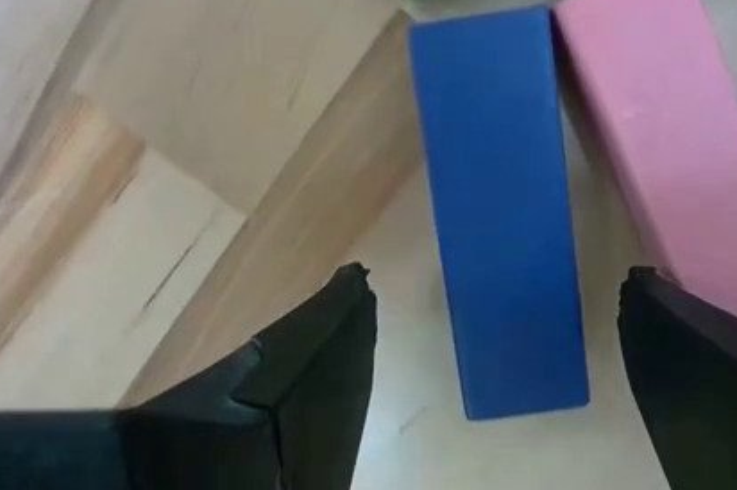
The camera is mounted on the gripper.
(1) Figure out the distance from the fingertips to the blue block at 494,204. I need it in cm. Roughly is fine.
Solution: 2
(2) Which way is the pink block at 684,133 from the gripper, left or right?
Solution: right
